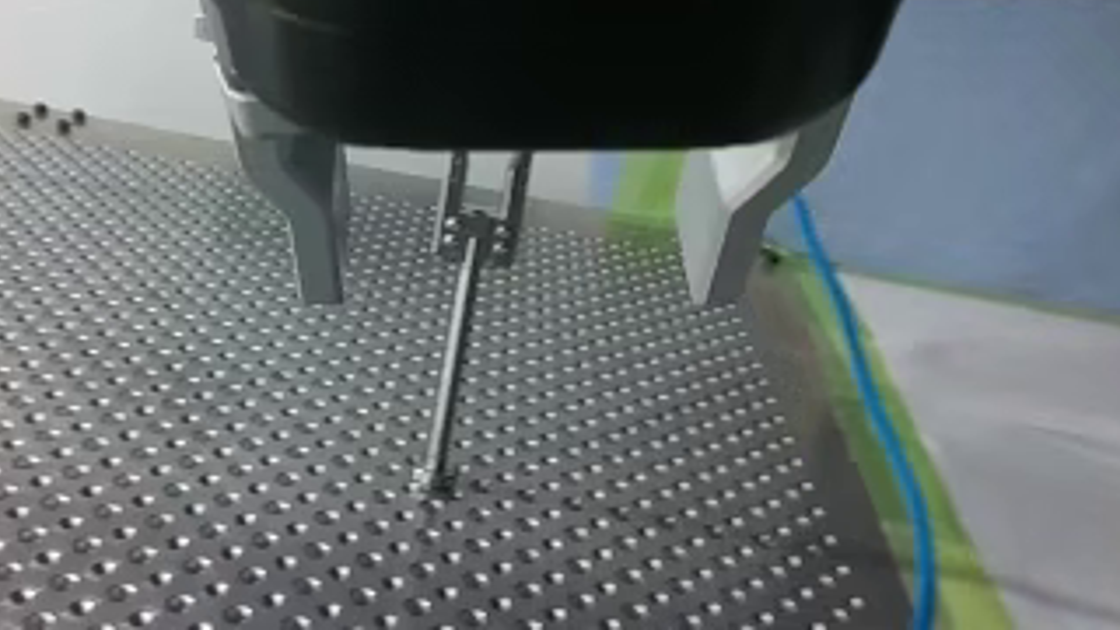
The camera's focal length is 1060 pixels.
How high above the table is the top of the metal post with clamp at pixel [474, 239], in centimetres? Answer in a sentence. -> Its top is 12 cm up.
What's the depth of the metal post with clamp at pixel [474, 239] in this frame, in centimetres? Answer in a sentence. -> It's roughly 41 cm from the lens.
